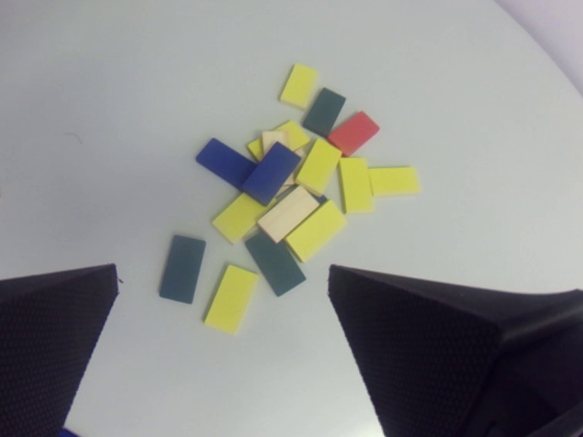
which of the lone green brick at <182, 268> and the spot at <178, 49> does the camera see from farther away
spot at <178, 49>
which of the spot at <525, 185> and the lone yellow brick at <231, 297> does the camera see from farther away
spot at <525, 185>
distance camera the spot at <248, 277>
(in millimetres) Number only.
222
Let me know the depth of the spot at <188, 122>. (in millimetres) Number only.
254
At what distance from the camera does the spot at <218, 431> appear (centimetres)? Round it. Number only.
19
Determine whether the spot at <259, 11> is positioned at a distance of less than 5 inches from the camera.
no
